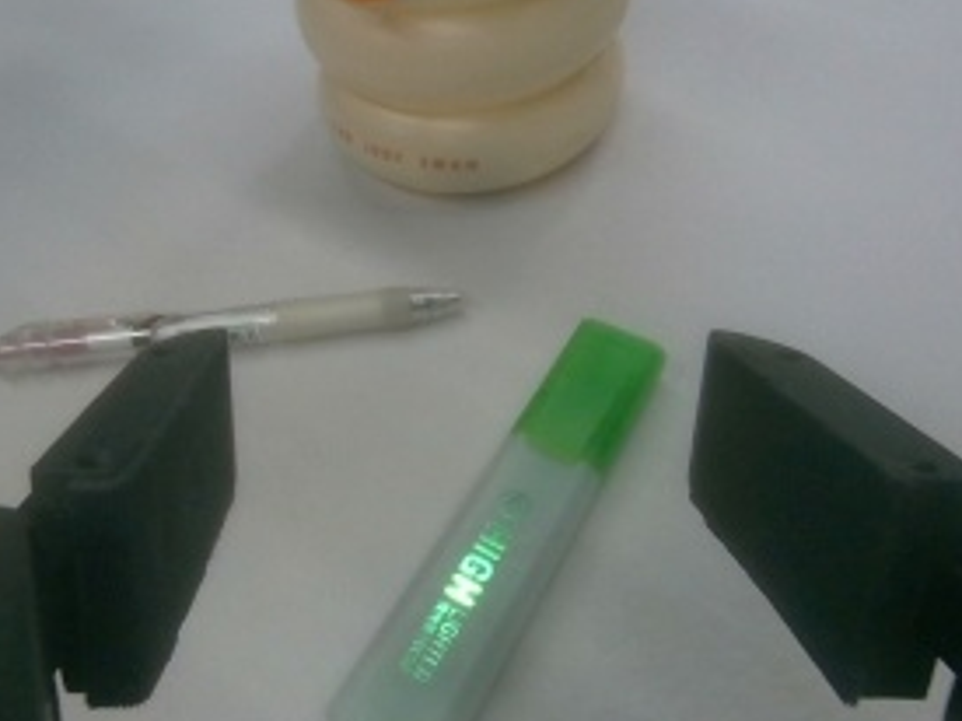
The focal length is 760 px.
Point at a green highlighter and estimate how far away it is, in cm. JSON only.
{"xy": [498, 544], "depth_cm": 16.3}
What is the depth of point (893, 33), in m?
0.272
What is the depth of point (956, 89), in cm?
25.0
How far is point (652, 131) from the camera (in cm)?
25.7
